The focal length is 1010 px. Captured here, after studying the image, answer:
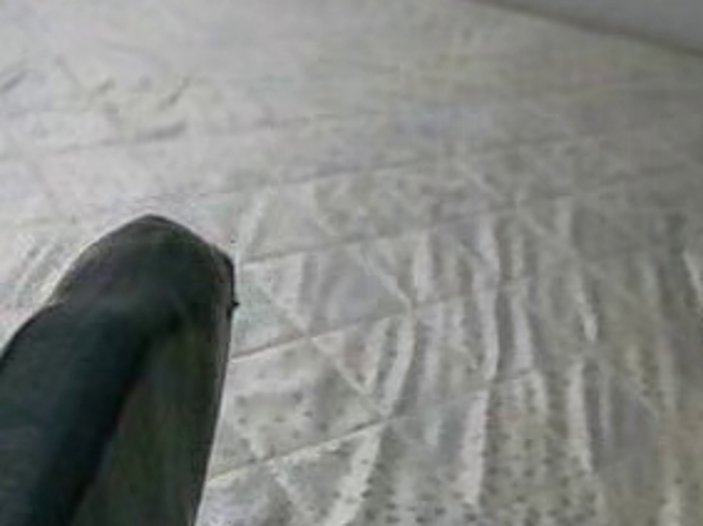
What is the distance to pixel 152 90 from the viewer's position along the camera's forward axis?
39.79 inches

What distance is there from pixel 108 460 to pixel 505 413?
26.05 inches

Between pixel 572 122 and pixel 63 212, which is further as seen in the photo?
pixel 572 122

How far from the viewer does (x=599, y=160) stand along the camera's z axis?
1051 millimetres

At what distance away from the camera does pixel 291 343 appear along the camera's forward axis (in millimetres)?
736

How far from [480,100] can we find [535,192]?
191 millimetres

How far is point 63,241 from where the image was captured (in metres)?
0.787

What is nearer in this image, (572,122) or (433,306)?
(433,306)

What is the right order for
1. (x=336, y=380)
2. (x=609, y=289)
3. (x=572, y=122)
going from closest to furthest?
(x=336, y=380), (x=609, y=289), (x=572, y=122)

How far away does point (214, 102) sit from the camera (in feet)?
3.308

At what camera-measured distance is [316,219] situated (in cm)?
87.0

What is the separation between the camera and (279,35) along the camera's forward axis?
1172 millimetres

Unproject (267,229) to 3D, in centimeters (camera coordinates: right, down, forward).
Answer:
(-6.9, -2.9, 84.7)

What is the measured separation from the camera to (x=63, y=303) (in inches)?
3.14

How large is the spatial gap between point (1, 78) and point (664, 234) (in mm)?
652

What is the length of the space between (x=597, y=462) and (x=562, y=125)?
51.4 cm

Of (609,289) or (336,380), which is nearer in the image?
(336,380)

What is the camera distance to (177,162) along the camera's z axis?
906mm

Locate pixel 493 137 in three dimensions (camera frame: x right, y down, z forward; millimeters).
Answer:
(151, -133, 1052)

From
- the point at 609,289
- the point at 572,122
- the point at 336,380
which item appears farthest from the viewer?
the point at 572,122

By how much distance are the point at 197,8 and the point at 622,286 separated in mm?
624

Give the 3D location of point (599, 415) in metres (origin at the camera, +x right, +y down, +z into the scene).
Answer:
(0.182, 0.111, 0.725)

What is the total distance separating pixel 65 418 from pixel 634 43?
4.546 feet
